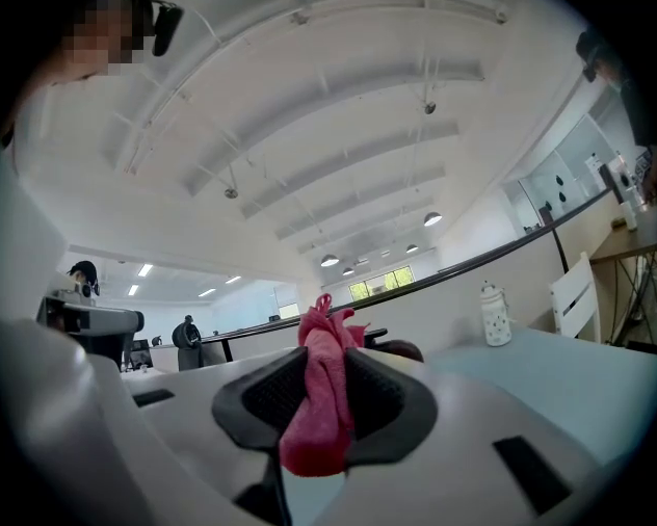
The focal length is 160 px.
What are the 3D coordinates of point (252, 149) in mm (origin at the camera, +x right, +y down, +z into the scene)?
(-1215, -1824, 2062)

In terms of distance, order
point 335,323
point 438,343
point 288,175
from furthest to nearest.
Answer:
point 288,175 > point 438,343 > point 335,323

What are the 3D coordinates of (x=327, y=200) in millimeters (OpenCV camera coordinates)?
(-15, -1671, 4013)

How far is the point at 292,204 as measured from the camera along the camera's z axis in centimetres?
370.5

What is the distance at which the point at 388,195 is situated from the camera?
4.07 meters

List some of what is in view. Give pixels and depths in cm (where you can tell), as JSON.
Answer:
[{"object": "kettle", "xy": [398, 351]}, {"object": "pink cloth", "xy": [321, 392], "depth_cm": 8.5}]

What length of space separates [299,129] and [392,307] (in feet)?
9.32

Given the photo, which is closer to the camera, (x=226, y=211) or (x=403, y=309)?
(x=403, y=309)

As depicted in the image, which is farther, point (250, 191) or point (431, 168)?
point (431, 168)

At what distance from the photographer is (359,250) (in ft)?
19.80

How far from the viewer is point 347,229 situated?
5.17 metres

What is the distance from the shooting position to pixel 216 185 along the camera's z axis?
2358 millimetres

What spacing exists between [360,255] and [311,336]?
6103 millimetres

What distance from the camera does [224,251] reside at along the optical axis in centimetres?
301.7

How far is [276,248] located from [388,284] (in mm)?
4129

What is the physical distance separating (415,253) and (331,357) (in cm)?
630.3

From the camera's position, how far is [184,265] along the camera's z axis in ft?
7.21

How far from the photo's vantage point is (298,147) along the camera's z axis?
94.09 inches
